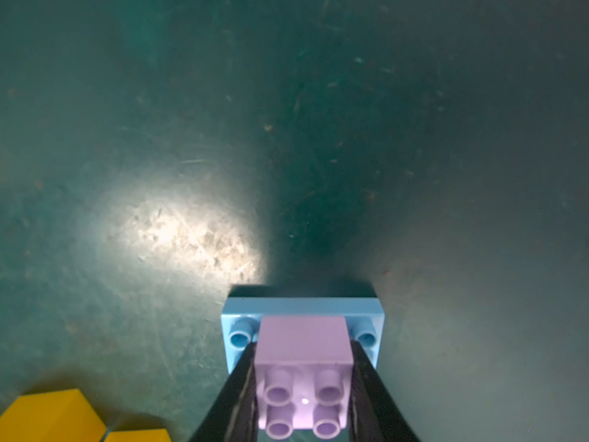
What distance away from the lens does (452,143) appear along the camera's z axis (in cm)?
7.7

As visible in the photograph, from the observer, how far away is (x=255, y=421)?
8.2 cm

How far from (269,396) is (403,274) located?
6.2cm

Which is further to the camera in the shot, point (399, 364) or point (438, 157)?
point (399, 364)

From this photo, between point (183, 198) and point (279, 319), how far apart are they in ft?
0.173

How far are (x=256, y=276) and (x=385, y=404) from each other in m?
0.056

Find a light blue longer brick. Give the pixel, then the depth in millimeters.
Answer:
(301, 307), 97 millimeters

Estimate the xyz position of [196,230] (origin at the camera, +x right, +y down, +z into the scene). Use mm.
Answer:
(-35, 3, 88)

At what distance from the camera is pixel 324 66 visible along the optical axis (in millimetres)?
69

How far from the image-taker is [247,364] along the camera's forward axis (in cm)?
8.4

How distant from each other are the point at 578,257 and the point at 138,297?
170 mm

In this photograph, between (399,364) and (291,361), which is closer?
(291,361)

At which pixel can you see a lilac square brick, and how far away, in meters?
(303,344), 0.083 meters

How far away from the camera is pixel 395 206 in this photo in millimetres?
85

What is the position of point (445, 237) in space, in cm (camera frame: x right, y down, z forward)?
(5.5, 0.6, 9.0)

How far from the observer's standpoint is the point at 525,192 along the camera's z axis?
8.4 cm

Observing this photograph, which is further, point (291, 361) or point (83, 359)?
point (83, 359)

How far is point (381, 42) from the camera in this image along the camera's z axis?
0.067 metres

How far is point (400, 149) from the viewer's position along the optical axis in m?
0.078
